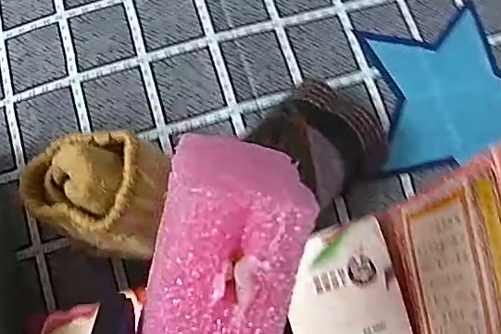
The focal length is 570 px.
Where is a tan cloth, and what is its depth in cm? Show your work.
Location: (96, 185)
Edges: (81, 241), (104, 132)
Apparent span = √((104 − 81)² + (241 − 132)²) = 111 px
Physical span ≈ 4.5 cm
Distance from the camera = focal length × physical span ÷ apparent span = 570 × 4.5 ÷ 111 = 23.1 cm
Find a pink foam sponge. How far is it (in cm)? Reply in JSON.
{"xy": [240, 210], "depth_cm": 7.5}
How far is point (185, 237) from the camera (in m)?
0.076
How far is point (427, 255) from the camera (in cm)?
19.6
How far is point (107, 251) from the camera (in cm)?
25.1
